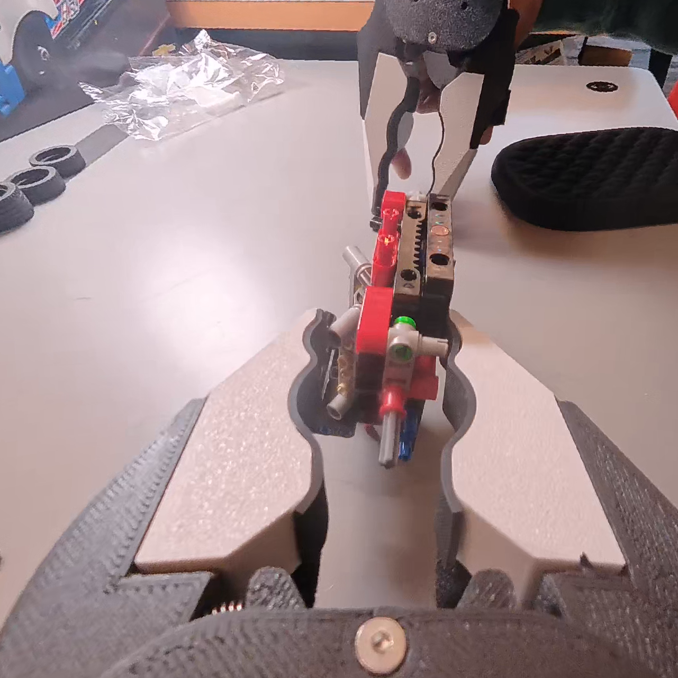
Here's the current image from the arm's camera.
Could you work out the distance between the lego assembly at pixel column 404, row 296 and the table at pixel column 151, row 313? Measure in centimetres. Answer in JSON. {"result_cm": 22.1}
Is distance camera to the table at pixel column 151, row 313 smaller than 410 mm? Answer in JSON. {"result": true}
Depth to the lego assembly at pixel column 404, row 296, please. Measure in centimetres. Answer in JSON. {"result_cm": 11.8}
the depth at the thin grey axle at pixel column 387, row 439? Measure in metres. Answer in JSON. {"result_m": 0.112}
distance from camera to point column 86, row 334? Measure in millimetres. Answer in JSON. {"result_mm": 284}
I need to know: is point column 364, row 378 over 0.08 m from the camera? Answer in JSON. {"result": true}
